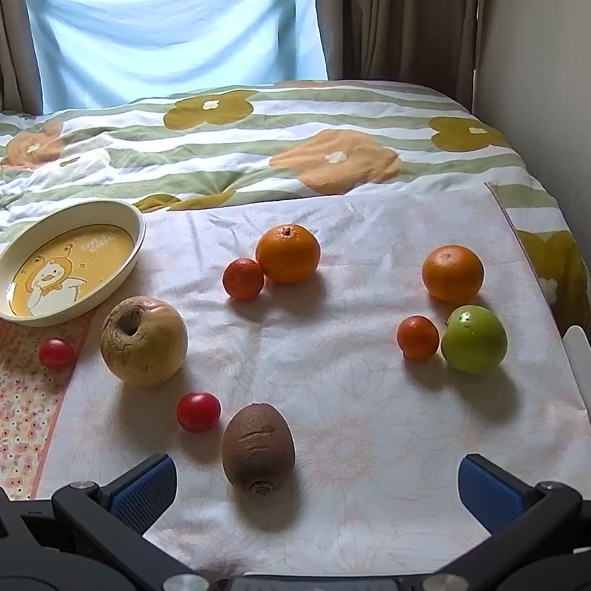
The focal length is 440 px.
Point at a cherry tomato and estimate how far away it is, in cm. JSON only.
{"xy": [197, 412], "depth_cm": 31.5}
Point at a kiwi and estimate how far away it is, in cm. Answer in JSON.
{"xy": [258, 444], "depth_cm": 28.4}
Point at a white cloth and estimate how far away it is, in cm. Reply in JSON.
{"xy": [368, 404], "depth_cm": 34.3}
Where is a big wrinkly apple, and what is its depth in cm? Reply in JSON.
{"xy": [143, 341], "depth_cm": 31.3}
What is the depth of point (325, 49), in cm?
132.8
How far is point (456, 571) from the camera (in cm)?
6.1
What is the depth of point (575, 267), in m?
0.688
